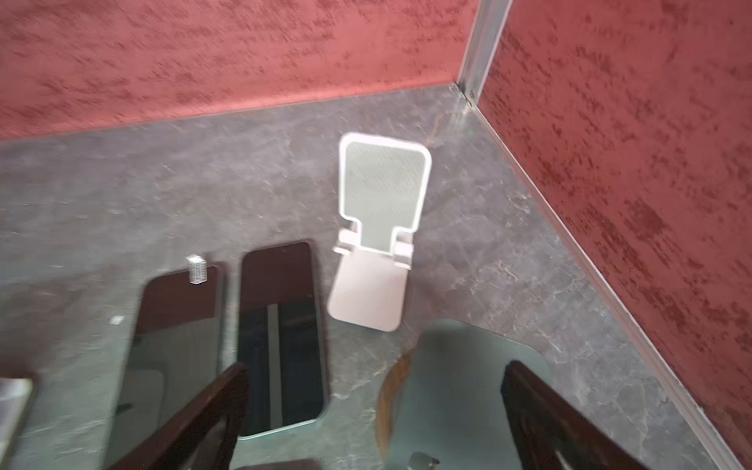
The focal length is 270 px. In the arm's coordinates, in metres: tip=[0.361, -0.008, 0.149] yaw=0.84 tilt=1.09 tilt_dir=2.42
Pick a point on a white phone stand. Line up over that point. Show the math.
White phone stand: pixel (385, 167)
Spot straight below the gripper: (370, 407)
Error right in the picture ≈ 0.011 m
Error up in the picture ≈ 0.133 m
Picture right, in the arm's axes = (cos(yaw), sin(yaw)) = (cos(0.84), sin(0.84)) = (0.667, 0.745)
Picture up, in the arm's axes = (-sin(yaw), cos(yaw)) = (-0.745, 0.667)
Move = error right × picture right + error up × picture up = 0.011 × (0.667, 0.745) + 0.133 × (-0.745, 0.667) = (-0.092, 0.097) m
Goal = tip + move = (0.361, -0.008) + (-0.092, 0.097) = (0.269, 0.089) m
Length of the move = √((-0.092)² + 0.097²) = 0.134 m
Lined up to begin with (within 0.02 m)? 0.134 ≥ 0.02, so no
